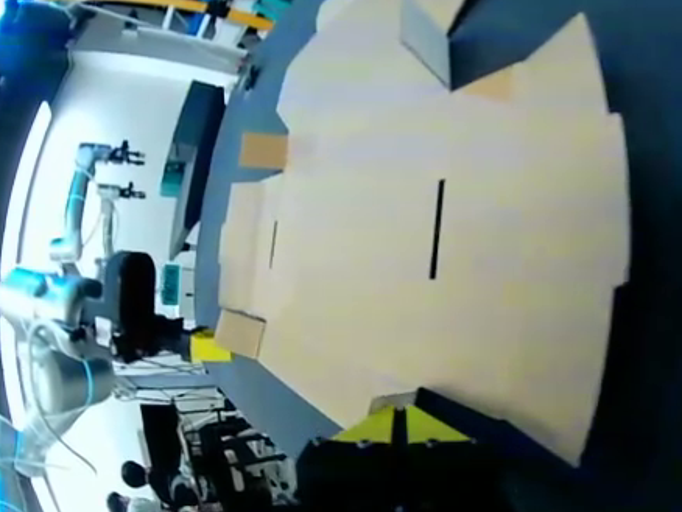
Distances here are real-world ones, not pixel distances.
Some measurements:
A straight line from the spot at (640, 227) to the spot at (223, 28) would be 364.1 centimeters long.
Between the spot at (458, 63) and the spot at (640, 227), the more distant from the lens is the spot at (458, 63).
Along the camera's viewing axis, the spot at (223, 28) is 255.7 centimeters out.
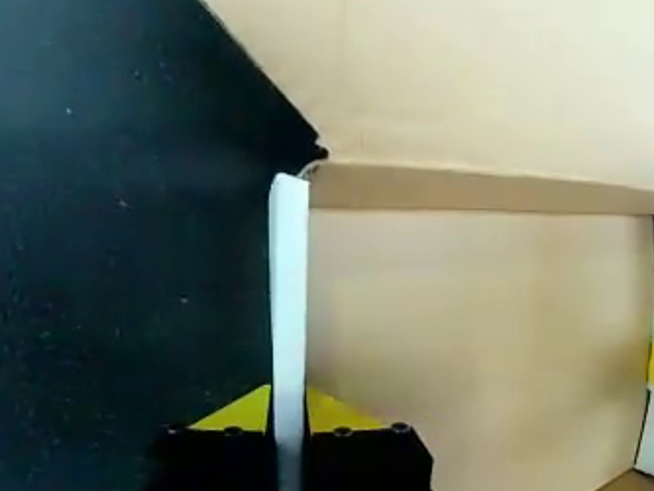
A straight line from the spot at (52, 91) to the spot at (28, 228) would be 3.9 centimeters long.
Between the spot at (611, 421) and the spot at (75, 307), the more distant from the lens is the spot at (611, 421).
Along the camera's viewing axis, the spot at (52, 91) is 9.1 centimeters out.
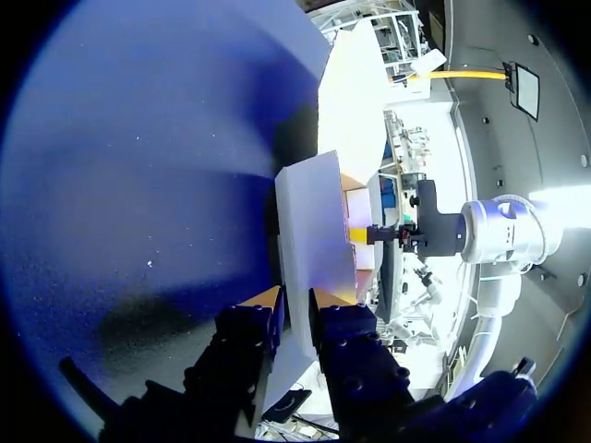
A straight line from the spot at (421, 89) to the spot at (414, 187) would be 224.3 centimeters long.
Between the spot at (414, 187) and the spot at (192, 299), the more distant from the lens is the spot at (414, 187).
Along the camera's viewing axis, the spot at (301, 353) is 17.9 centimeters out.
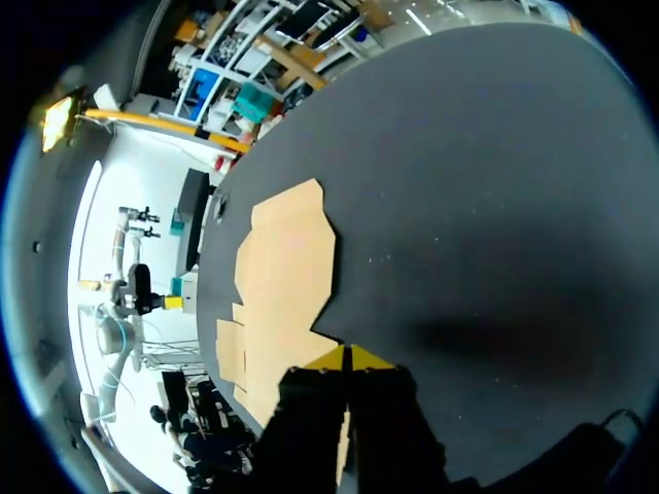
A straight line from the spot at (454, 319) to the spot at (394, 113) would be 21.4 centimeters long.
Between the spot at (394, 113) and the spot at (474, 232), the more distant from the lens is the spot at (394, 113).
Along the camera's viewing axis, the spot at (454, 319) is 13.6 centimeters out.
